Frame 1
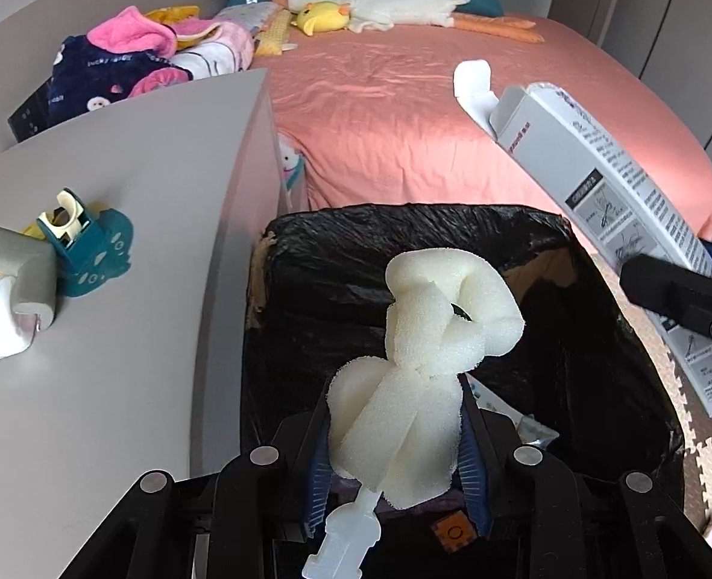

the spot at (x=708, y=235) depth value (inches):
37.4
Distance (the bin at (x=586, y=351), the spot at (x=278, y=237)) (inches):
12.9
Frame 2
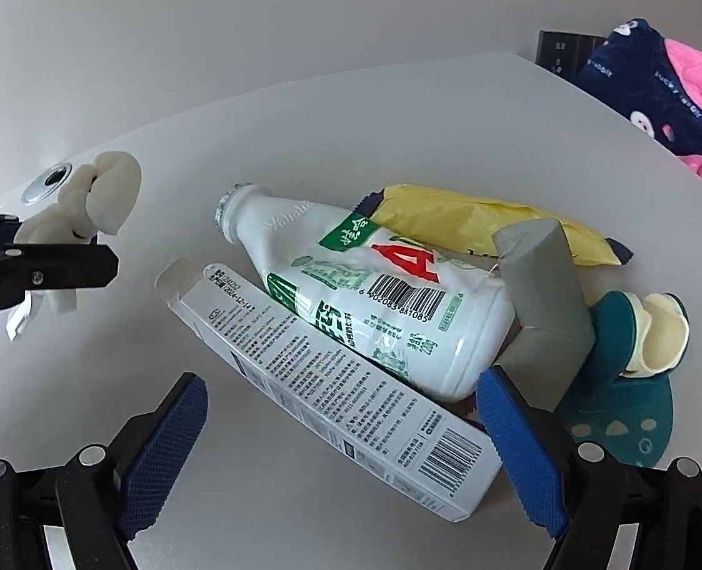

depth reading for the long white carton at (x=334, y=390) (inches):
5.0
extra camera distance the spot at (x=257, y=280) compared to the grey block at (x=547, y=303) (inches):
3.2
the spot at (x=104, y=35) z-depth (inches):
9.4
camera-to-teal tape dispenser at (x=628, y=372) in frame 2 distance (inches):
4.7
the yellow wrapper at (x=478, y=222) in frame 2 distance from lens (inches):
7.2
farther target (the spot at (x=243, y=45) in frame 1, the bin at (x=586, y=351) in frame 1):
spot at (x=243, y=45) in frame 1
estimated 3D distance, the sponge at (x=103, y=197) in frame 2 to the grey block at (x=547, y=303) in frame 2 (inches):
6.3
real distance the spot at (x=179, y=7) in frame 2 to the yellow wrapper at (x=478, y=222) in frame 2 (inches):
12.5
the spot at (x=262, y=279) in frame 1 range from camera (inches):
13.3
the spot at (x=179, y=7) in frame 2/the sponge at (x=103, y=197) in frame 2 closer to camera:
sponge at (x=103, y=197) in frame 2
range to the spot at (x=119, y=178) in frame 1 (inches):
10.7
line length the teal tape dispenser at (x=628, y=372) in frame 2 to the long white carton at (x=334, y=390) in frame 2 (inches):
4.5
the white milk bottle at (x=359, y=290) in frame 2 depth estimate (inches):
5.5
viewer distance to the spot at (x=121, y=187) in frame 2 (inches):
4.7
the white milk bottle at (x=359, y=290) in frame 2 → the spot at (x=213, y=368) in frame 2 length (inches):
3.1
